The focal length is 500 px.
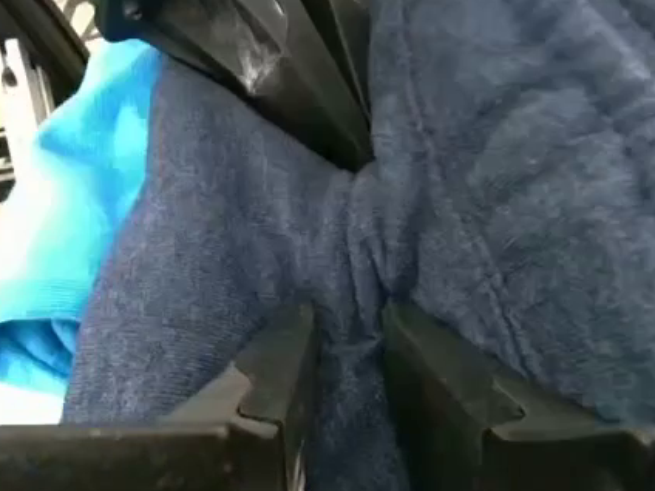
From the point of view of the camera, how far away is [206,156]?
106 mm

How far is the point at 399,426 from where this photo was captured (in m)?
0.095

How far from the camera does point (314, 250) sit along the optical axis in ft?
0.345

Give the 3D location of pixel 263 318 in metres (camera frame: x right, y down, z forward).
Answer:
(-0.013, 0.015, 0.102)

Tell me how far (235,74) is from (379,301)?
6.4 centimetres

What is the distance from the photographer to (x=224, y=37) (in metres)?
0.116

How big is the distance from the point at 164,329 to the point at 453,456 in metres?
0.055

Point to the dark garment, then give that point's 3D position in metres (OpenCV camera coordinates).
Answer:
(348,289), at (0.004, 0.009, 0.103)

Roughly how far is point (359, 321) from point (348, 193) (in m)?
0.028

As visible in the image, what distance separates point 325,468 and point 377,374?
0.020 metres

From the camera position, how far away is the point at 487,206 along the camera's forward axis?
0.102 metres

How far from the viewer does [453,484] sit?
78mm

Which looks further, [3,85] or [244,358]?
[3,85]

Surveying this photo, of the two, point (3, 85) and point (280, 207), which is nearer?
point (280, 207)

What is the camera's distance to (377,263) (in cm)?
10.3

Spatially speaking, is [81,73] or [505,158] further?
[81,73]

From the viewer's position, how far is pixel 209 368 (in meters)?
0.094

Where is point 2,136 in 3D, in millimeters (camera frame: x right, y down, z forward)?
(-258, -86, 379)
